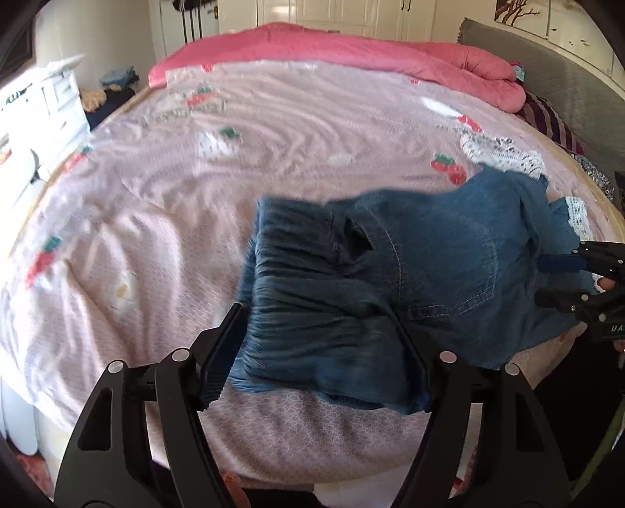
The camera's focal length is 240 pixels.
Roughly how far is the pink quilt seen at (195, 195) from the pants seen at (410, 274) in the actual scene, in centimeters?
19.9 cm.
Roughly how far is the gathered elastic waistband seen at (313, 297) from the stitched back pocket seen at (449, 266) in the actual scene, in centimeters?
9.5 cm.
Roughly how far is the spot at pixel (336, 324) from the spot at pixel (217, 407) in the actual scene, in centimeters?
9.4 cm.
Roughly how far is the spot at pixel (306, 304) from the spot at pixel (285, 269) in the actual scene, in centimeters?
1.8 cm.
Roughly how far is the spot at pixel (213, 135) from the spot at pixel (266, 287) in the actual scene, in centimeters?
25.7 cm.
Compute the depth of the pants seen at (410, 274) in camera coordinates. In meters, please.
0.125 m.
